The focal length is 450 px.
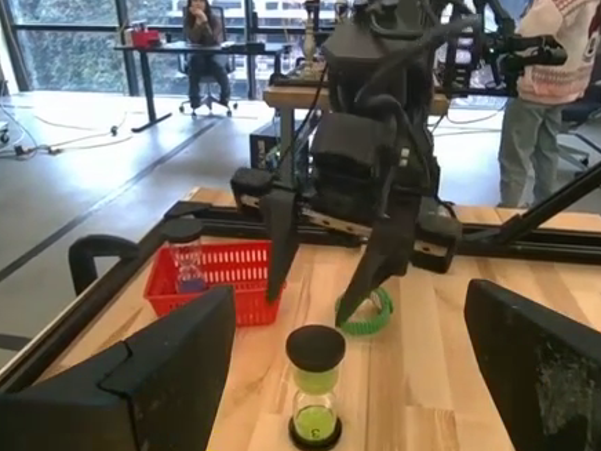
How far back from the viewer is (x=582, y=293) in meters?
0.567

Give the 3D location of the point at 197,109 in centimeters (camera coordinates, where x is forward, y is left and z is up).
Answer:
(507.8, 115.7, 131.0)

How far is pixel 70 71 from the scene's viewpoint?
4925 millimetres

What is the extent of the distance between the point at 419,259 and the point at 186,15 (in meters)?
4.208

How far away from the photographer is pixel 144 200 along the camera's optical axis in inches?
118.86

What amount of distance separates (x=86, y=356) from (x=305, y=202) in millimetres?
302

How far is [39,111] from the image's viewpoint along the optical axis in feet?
16.008

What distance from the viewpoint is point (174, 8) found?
435.9 cm

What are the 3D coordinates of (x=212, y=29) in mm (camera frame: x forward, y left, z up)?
(3998, 781, 1753)

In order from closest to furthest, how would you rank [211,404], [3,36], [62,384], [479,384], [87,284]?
[62,384]
[211,404]
[479,384]
[87,284]
[3,36]

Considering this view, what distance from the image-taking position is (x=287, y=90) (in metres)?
1.958

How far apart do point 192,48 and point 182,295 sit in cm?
396.2

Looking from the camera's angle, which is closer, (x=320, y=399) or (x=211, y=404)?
(x=211, y=404)

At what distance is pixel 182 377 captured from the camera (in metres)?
0.074

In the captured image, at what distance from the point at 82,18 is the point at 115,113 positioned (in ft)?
3.245

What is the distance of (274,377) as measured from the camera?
44.9 centimetres

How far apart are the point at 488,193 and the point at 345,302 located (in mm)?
2836

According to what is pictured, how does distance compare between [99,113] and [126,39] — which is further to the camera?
[99,113]

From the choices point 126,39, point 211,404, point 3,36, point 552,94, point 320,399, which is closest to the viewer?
point 211,404

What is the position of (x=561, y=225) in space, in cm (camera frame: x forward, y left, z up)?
(71.7, -43.1, 0.0)

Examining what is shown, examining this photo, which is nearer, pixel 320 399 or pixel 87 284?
pixel 320 399

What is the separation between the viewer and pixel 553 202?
1.980ft

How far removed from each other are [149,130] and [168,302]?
444.0 cm
